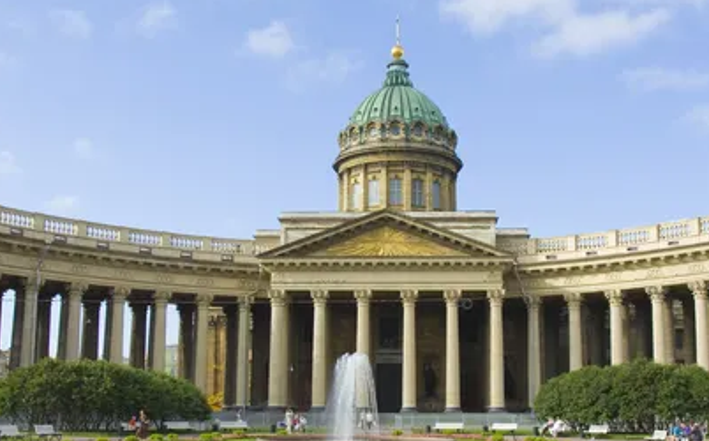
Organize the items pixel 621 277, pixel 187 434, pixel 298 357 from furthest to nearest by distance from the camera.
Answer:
pixel 298 357 > pixel 621 277 > pixel 187 434

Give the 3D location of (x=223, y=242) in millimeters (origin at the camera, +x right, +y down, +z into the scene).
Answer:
(-9402, 1595, 69566)

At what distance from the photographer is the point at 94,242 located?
6334 cm

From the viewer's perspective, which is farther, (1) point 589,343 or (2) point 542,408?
(1) point 589,343

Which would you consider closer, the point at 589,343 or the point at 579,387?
the point at 579,387

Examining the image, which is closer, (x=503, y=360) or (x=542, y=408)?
(x=542, y=408)

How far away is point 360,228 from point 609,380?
22.8 m

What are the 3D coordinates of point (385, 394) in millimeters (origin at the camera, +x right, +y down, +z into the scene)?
(2290, 12899, 71236)

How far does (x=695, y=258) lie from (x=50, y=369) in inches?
1494

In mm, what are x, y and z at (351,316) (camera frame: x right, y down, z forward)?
(-198, 7367, 73778)

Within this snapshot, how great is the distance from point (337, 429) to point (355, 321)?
23.6 m

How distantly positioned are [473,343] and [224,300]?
1965 cm

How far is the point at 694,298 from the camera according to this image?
6326cm

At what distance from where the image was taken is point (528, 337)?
69.8m

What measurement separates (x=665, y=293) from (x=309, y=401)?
27.9m

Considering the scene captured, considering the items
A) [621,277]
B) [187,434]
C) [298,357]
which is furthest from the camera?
[298,357]

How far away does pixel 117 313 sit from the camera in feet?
209

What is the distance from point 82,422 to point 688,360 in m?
42.0

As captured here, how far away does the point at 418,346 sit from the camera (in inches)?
2896

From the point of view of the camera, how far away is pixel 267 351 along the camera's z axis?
244 ft

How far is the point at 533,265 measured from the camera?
66.2 m

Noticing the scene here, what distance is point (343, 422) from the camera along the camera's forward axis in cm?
5068

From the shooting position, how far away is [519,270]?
66.7 meters
